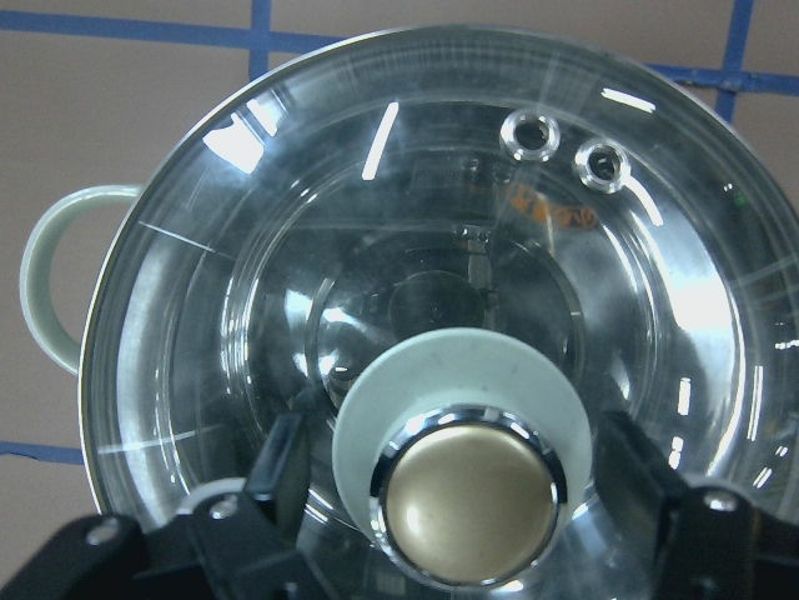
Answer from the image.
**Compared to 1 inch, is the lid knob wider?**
Yes.

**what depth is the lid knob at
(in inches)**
Approximately 5.1 inches.

